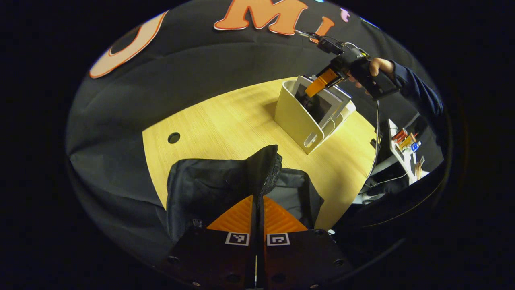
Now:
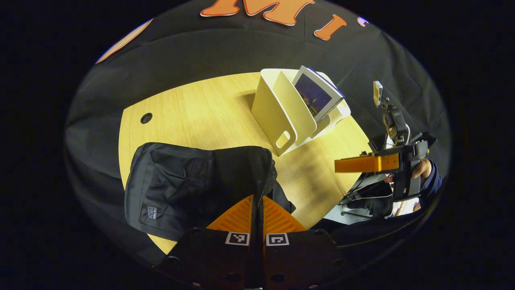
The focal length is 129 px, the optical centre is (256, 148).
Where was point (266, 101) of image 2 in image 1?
[289, 107]
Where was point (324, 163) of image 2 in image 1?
[343, 155]
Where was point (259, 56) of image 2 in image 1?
[269, 67]
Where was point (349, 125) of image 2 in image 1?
[355, 118]
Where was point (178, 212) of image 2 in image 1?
hidden
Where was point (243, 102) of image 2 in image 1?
[265, 111]
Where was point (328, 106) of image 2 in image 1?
[340, 107]
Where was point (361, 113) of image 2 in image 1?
[364, 107]
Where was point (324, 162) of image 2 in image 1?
[343, 154]
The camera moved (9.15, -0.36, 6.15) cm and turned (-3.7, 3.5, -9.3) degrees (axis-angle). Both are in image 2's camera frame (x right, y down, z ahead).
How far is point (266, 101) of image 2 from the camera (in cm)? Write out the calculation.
Match in image 1: (289, 107)
Lens distortion: too large to triangulate
Depth by eye ≈ 35.7 cm
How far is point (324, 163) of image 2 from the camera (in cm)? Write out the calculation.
Match in image 1: (343, 155)
Lens distortion: too large to triangulate
Depth by eye ≈ 45.9 cm
